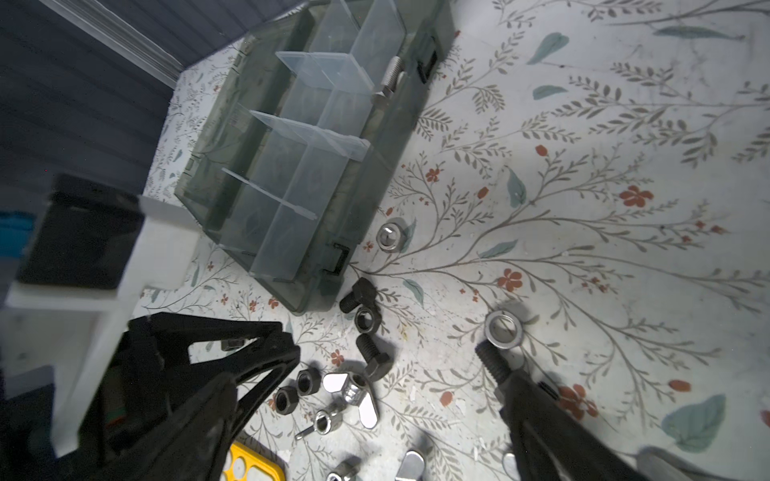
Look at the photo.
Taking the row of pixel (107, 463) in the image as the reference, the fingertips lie above it.
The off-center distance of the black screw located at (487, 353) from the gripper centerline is 3.2 in to the right.
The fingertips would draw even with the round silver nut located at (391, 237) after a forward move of 6.5 in.
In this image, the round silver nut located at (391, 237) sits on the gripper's right.
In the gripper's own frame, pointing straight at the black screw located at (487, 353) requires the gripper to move down.
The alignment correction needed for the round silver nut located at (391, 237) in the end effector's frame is 0.9 in to the right and 1.2 in down.
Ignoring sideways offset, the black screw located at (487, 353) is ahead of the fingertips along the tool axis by 2.6 in.
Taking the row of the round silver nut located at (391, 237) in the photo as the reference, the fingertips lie below it.
